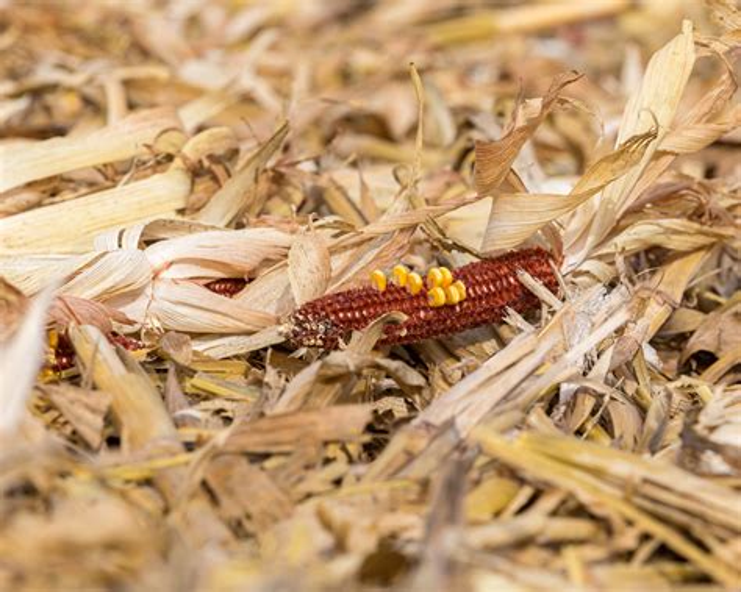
Input: Determine whether the red corn cob at (416, 308) is narrower than 10 millimetres.
Output: no
Input: How long is the yellow-orange kernel cluster at (416, 283) physically? A rough figure will do. Spell it out.
Output: fifty-eight millimetres
Input: Report the depth value at the yellow-orange kernel cluster at (416, 283). A rough figure will do. Spell it out.
Output: one thousand twenty millimetres
Input: The length of the red corn cob at (416, 308) is what? A rough figure will do. Spell it out.
Output: one hundred sixty-four millimetres
